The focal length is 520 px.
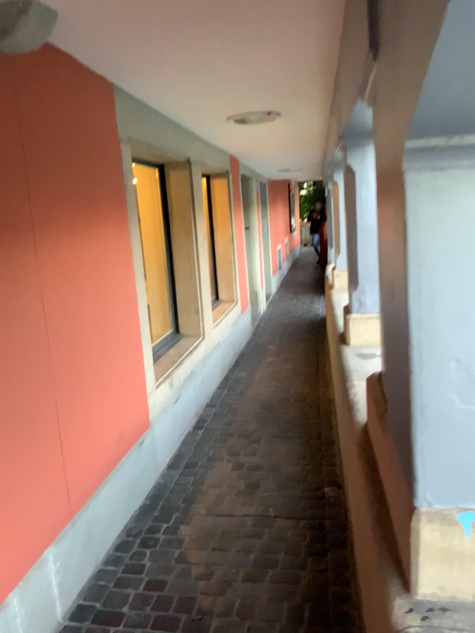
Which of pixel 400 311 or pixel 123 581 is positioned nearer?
pixel 400 311

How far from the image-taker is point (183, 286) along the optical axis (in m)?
4.17

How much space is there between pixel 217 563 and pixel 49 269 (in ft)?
4.61

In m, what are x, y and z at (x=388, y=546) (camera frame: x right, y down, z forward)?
(0.36, 0.56, 1.25)

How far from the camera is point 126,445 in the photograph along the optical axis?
8.78 feet

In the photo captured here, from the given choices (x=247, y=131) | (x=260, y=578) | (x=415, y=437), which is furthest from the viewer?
(x=247, y=131)

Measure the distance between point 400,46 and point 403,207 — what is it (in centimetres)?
30

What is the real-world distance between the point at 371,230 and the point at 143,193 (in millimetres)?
1632

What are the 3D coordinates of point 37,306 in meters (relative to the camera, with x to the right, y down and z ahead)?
(-0.70, -0.01, 1.85)

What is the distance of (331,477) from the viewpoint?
9.52ft

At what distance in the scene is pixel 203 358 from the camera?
4254 millimetres

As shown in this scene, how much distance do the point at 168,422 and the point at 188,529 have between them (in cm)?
88

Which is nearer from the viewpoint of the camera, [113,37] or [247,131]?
[113,37]

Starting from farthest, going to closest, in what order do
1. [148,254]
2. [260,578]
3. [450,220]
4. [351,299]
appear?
1. [148,254]
2. [351,299]
3. [260,578]
4. [450,220]

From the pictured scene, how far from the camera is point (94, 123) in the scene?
93.3 inches

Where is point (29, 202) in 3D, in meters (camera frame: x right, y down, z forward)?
(-0.72, -0.37, 1.82)

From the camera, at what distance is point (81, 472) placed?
2168 millimetres

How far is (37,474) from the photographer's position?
185 centimetres

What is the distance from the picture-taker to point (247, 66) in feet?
7.66

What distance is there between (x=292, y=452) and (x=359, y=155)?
1794 millimetres

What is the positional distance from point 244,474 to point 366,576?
1.75m

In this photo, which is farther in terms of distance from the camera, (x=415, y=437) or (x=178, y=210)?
(x=178, y=210)

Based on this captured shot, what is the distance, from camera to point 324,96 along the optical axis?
290cm
